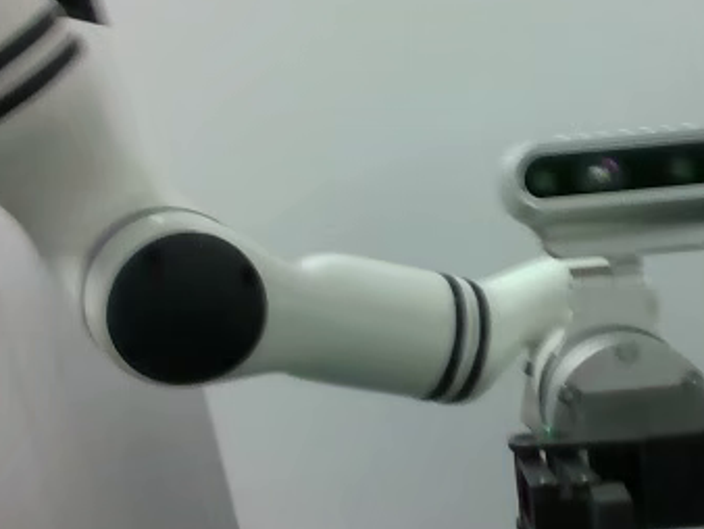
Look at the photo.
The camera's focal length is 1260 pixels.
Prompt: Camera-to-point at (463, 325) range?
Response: 54 centimetres

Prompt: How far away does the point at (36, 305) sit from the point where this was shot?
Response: 236 centimetres

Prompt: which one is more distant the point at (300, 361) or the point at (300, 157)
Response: the point at (300, 157)

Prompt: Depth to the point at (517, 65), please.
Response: 75 centimetres

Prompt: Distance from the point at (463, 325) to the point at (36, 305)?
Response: 192 centimetres

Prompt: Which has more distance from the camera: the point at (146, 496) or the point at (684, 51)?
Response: the point at (146, 496)

